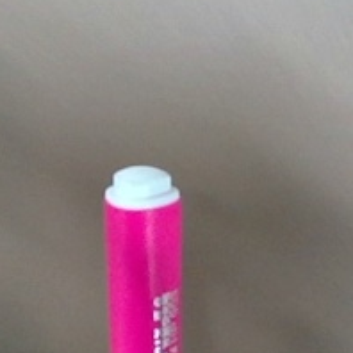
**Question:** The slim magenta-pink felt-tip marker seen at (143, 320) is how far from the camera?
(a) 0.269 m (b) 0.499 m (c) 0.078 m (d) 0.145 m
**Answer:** (d) 0.145 m

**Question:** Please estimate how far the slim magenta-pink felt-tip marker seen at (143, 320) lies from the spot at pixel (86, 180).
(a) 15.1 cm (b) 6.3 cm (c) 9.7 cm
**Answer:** (b) 6.3 cm

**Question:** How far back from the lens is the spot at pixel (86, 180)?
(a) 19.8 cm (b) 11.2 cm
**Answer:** (a) 19.8 cm

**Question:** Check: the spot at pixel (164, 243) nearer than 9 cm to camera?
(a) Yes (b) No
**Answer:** (b) No

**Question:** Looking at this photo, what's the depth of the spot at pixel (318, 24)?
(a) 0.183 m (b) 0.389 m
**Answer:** (a) 0.183 m

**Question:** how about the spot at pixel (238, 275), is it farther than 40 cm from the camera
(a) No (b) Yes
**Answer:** (a) No

